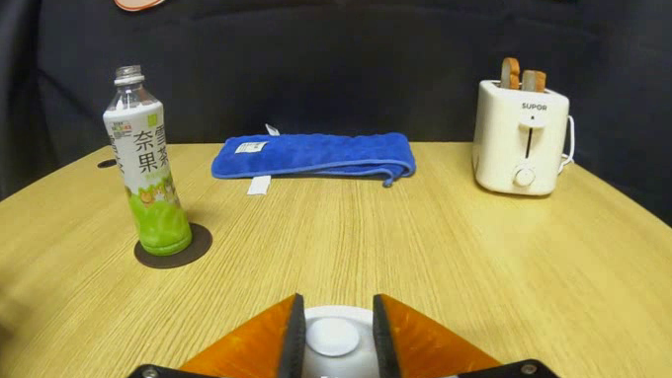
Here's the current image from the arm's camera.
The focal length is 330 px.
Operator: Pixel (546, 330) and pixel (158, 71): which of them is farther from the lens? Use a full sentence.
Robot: In this photo, of pixel (546, 330) and pixel (158, 71), the more distant one is pixel (158, 71).
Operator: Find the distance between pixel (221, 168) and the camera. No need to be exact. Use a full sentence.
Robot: The estimated depth of pixel (221, 168) from the camera is 546mm.
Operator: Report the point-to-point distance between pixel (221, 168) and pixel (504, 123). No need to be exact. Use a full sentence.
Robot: Between pixel (221, 168) and pixel (504, 123), the distance is 481mm.
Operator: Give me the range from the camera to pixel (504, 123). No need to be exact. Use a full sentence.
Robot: Pixel (504, 123) is at a depth of 413mm.
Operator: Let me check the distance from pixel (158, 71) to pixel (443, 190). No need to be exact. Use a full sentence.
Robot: The straight-line distance between pixel (158, 71) and pixel (443, 190) is 683mm.
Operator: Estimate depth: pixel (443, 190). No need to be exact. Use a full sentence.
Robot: Relative to the camera, pixel (443, 190) sits at a depth of 477mm.
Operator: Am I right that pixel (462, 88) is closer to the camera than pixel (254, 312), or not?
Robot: nope
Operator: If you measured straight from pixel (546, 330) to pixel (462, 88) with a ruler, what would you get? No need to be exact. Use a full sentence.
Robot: Between pixel (546, 330) and pixel (462, 88), the distance is 596mm.
